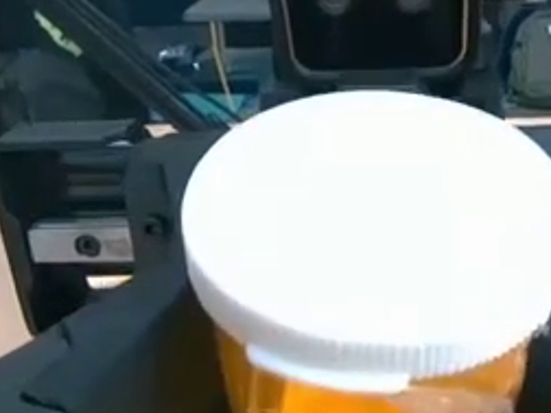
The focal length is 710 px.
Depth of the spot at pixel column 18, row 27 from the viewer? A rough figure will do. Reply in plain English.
In camera coordinates, the spot at pixel column 18, row 27 has a depth of 63 centimeters.
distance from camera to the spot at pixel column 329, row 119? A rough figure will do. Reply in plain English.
The distance from the camera to the spot at pixel column 329, row 119 is 9 centimeters.
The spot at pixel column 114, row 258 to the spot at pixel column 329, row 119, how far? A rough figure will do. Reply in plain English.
The estimated distance from the spot at pixel column 329, row 119 to the spot at pixel column 114, row 258 is 10 centimeters.
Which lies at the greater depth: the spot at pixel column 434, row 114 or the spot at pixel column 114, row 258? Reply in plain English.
Comparing the spot at pixel column 114, row 258 and the spot at pixel column 434, row 114, the more distant object is the spot at pixel column 114, row 258.
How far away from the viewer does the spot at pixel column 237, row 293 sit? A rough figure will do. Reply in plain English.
The spot at pixel column 237, row 293 has a depth from the camera of 7 centimeters.
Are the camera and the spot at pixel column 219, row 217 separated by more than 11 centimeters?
no
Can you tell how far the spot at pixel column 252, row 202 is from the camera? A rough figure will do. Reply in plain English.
The distance between the lens and the spot at pixel column 252, row 202 is 8 centimeters.
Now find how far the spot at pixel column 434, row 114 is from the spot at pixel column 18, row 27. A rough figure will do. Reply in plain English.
The actual distance between the spot at pixel column 18, row 27 and the spot at pixel column 434, row 114 is close to 60 centimeters.
